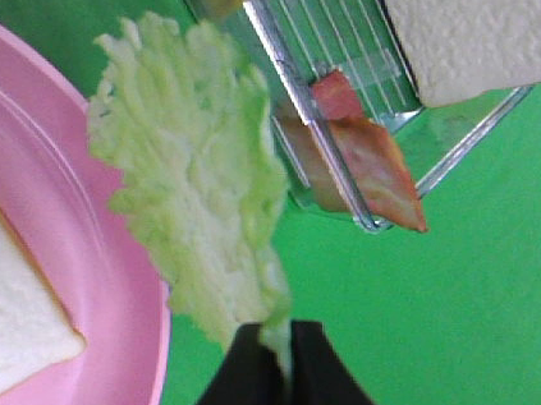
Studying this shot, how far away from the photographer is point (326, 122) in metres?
0.229

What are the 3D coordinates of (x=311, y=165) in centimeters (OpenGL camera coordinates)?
(1.6, 1.5, -25.3)

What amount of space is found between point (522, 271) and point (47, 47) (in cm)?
30.4

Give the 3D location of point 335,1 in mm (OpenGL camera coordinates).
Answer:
(31, 94, -297)

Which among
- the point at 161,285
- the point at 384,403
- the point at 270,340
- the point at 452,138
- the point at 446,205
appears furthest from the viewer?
the point at 446,205

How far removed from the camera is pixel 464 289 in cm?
35.8

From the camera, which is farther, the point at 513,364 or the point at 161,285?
the point at 513,364

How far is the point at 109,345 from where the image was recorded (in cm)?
22.0

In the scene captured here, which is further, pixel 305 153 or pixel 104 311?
pixel 305 153

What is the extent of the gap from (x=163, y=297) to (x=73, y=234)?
3.8cm

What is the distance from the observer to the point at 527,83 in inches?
10.98

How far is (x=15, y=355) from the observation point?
19.3cm

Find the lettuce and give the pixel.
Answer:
(195, 173)

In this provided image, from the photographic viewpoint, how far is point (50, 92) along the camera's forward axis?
19.6 cm

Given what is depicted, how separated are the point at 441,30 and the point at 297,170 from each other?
0.320ft

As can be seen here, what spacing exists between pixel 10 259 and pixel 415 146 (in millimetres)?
187

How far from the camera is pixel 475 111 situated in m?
0.301

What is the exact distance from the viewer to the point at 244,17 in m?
0.221
